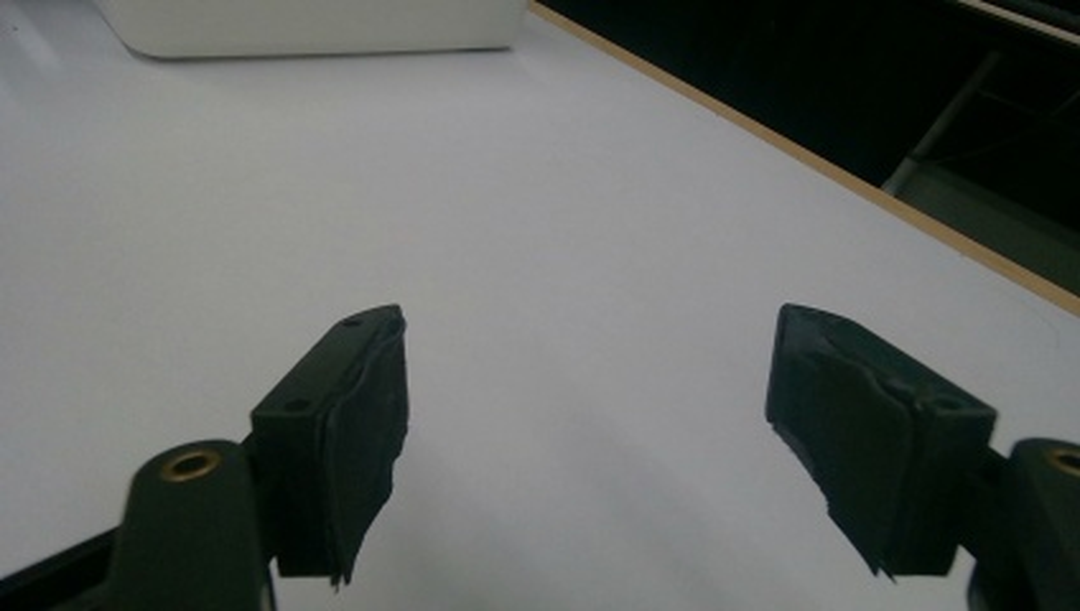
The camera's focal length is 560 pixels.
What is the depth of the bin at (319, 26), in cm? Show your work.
Real size ≈ 25.3 cm
Edge pixels: (113, 29), (518, 29)
Size in pixels = 518 - 113 = 405 px
Distance = focal length * real size / size in pixels = 560 * 25.3 / 405 = 35.0 cm
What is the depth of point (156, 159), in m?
0.232
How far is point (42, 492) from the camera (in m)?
0.130
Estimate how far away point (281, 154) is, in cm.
25.6
